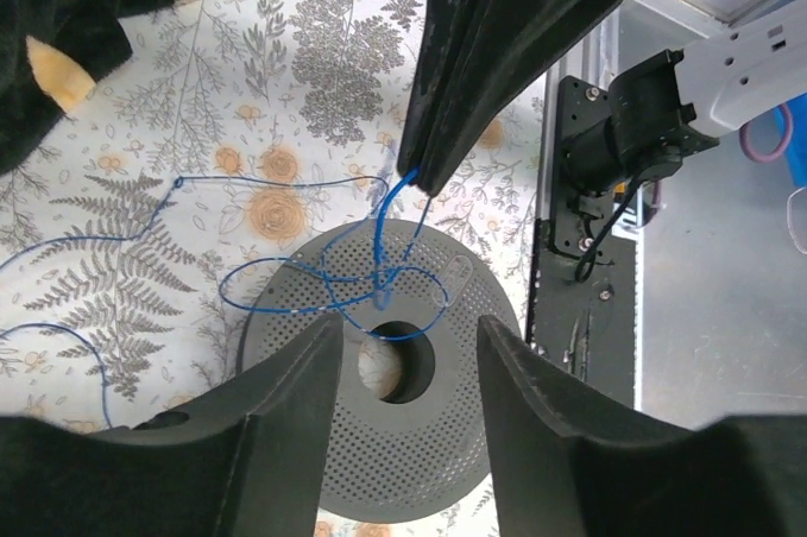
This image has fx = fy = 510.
Operator: What's the sideways correction so the jaws line up with the black perforated disc spool? Measure in centimetres.
Robot: 0.5 cm left
Operator: how far ahead along the gripper direction is the black perforated disc spool
Measure in centimetres.
Robot: 3.5 cm
